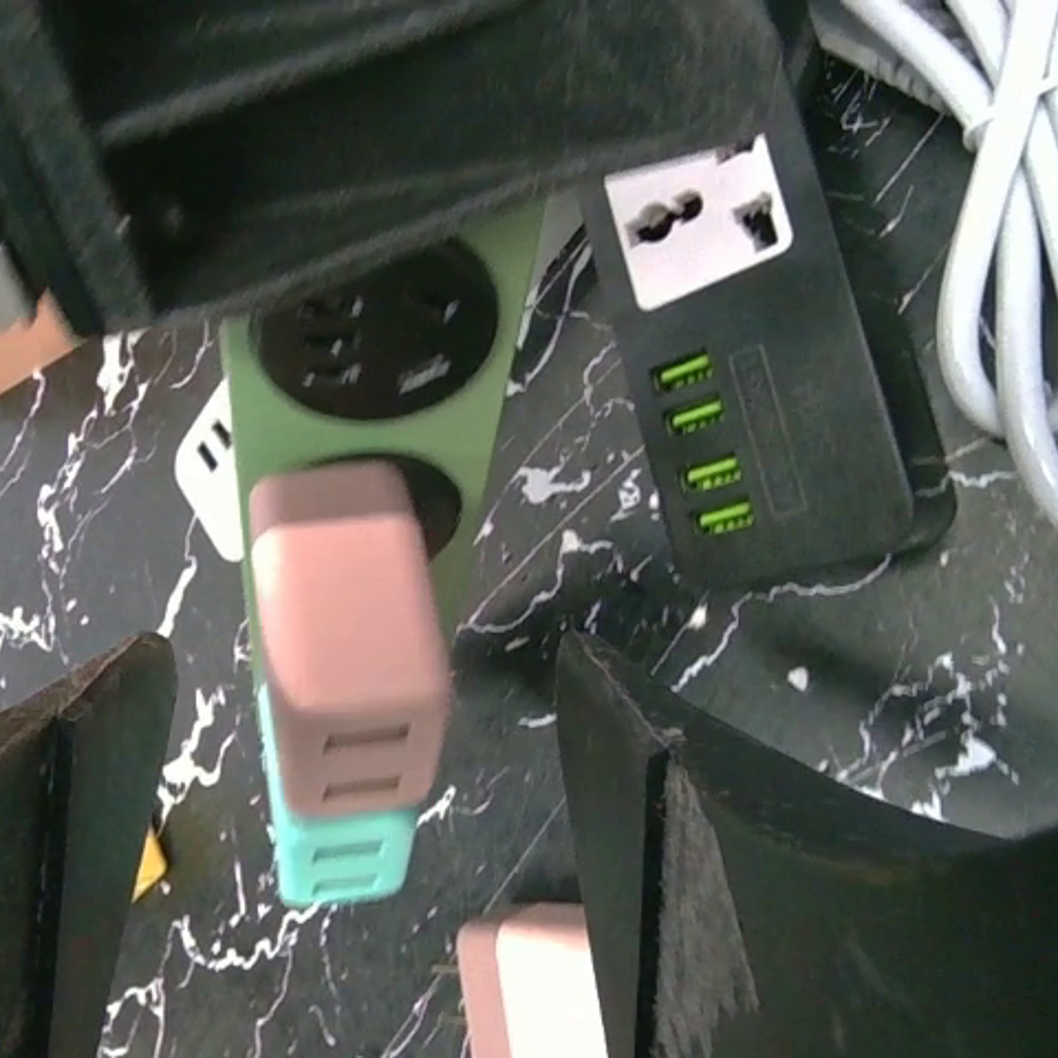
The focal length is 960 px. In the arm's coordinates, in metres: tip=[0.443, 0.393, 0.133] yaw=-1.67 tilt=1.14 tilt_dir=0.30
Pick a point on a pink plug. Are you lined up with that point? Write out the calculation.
Pink plug: pixel (349, 629)
Going straight down, the gripper lands at: (358, 651)
Error right in the picture ≈ 0.006 m
Error up in the picture ≈ 0.004 m
Picture right, in the arm's axes = (cos(yaw), sin(yaw)) = (cos(-1.67), sin(-1.67)) = (-0.099, -0.995)
Picture up, in the arm's axes = (-sin(yaw), cos(yaw)) = (0.995, -0.099)
Move = error right × picture right + error up × picture up = 0.006 × (-0.099, -0.995) + 0.004 × (0.995, -0.099) = (0.003, -0.006) m
New position = tip + move = (0.443, 0.393) + (0.003, -0.006) = (0.446, 0.387) m
Length of the move = √(0.003² + (-0.006)²) = 0.007 m
Lined up (within 0.02 m)? 0.007 < 0.02, so yes
